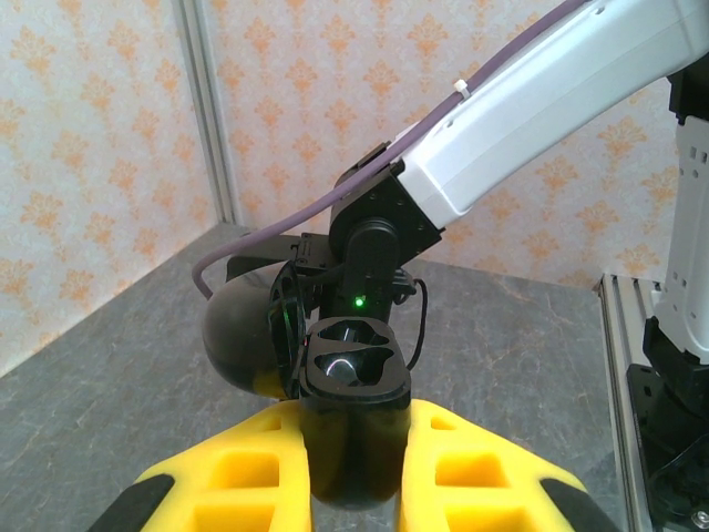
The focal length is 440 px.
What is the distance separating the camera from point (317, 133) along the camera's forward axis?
775 mm

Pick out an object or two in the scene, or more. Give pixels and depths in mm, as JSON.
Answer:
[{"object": "black case", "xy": [352, 367], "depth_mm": 85}]

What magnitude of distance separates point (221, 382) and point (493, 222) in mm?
493

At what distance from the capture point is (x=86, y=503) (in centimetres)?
40.6

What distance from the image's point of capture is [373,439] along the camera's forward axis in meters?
0.07

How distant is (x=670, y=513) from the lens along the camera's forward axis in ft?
1.24

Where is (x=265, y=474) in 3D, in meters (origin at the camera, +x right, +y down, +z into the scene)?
(-0.014, 0.034, 0.070)

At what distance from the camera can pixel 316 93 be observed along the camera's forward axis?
73.6 cm

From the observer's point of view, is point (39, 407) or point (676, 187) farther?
point (676, 187)

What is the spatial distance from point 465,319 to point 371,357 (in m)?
0.56

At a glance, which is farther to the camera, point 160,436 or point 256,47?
point 256,47

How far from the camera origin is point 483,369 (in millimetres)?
537

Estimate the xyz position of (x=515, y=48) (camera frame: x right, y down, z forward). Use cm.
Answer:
(9.5, -12.5, 24.6)

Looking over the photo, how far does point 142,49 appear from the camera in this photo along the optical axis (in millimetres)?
685

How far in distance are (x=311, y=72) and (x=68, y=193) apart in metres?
0.42

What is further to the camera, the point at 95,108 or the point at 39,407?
the point at 95,108

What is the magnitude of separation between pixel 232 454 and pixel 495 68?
0.837 feet

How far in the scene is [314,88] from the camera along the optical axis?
2.406 feet
